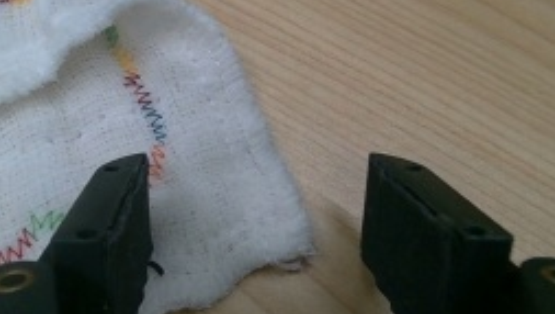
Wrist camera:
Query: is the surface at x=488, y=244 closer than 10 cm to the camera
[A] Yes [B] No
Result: A
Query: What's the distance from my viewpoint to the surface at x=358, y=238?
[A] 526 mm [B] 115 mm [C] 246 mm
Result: B
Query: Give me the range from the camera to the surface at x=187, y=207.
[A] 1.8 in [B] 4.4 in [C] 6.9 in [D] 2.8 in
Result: B
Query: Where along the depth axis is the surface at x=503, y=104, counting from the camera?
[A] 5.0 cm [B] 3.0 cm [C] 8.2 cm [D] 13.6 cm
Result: D
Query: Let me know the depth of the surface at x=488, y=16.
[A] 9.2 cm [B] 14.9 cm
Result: B
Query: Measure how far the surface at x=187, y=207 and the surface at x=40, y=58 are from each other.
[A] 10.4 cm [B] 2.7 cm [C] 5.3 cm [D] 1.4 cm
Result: C
